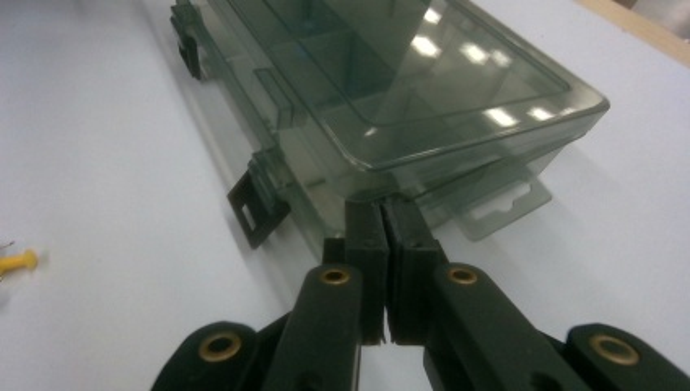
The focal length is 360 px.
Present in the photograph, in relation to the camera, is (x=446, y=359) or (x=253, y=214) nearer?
(x=446, y=359)

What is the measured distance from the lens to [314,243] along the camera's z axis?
4.40 inches

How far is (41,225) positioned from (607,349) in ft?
0.62

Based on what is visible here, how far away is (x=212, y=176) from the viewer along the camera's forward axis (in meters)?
0.17

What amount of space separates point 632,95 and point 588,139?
0.07 meters

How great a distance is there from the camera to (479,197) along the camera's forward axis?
12.6 centimetres

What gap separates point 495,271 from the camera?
149 millimetres

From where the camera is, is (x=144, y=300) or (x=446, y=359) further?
(x=144, y=300)

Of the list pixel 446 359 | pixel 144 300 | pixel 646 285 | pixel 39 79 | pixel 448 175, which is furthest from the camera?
pixel 39 79

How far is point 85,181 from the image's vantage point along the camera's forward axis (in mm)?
158

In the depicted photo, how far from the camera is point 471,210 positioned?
12.3 centimetres

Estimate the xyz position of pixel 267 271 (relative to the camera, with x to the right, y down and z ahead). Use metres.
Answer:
(-0.030, 0.030, 0.140)

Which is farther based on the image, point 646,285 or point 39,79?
point 39,79

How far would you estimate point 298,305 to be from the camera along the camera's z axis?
0.202 feet

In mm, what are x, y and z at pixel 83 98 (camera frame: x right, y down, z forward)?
(-140, -52, 188)

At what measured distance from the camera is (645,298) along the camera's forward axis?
147mm

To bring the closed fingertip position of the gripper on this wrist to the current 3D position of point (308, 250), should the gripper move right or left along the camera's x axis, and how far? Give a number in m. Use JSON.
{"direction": "left", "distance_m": 0.023}

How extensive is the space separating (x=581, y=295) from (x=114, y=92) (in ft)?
0.82

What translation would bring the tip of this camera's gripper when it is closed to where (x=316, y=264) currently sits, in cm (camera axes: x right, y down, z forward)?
(-2.0, 2.1, 3.1)

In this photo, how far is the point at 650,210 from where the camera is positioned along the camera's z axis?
17.6 cm

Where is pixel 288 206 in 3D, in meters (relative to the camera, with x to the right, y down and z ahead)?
(-0.018, 0.003, 0.114)

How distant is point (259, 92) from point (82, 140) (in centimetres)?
10.9

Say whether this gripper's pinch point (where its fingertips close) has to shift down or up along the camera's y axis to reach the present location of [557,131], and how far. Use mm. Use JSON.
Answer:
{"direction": "up", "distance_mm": 31}

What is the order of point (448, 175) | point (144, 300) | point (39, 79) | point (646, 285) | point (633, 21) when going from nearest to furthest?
1. point (448, 175)
2. point (144, 300)
3. point (646, 285)
4. point (39, 79)
5. point (633, 21)

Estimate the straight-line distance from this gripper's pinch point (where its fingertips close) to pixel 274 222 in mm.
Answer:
34

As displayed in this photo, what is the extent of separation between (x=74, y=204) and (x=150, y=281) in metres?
0.05

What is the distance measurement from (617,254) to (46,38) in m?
0.34
